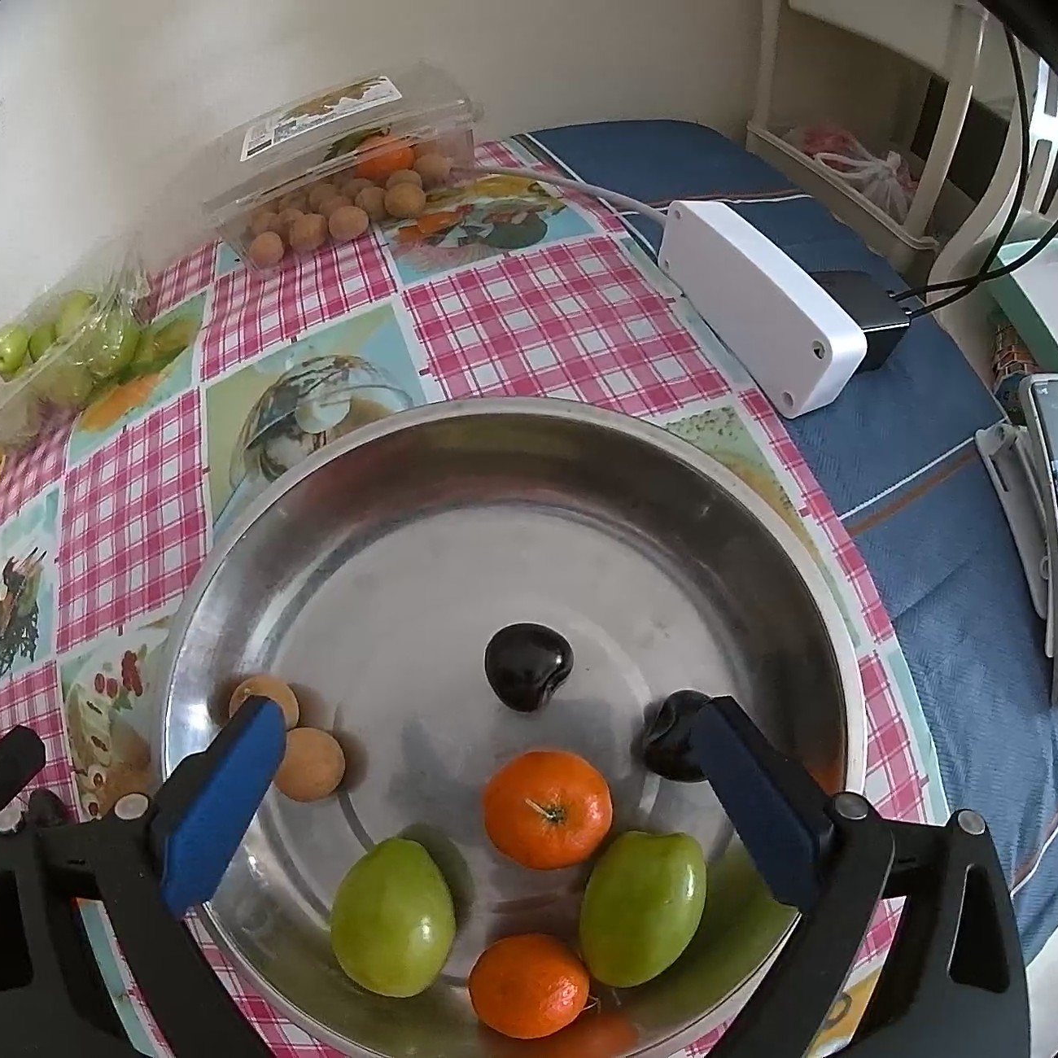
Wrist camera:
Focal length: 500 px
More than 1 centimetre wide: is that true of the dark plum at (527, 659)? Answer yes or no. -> yes
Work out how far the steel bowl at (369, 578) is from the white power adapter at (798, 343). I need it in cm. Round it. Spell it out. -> twenty centimetres
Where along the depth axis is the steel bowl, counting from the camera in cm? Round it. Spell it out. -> nineteen centimetres
